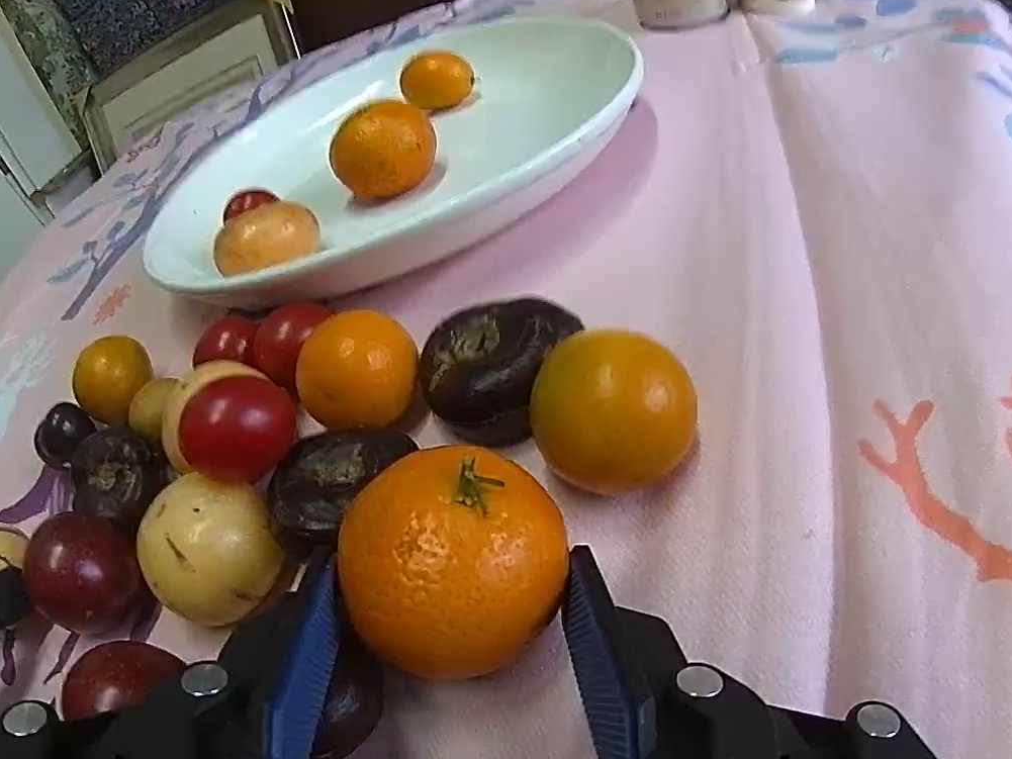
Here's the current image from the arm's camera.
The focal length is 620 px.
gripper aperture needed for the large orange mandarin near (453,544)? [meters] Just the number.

0.041

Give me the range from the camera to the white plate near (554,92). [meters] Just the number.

0.286

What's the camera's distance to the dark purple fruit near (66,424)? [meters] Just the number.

0.221

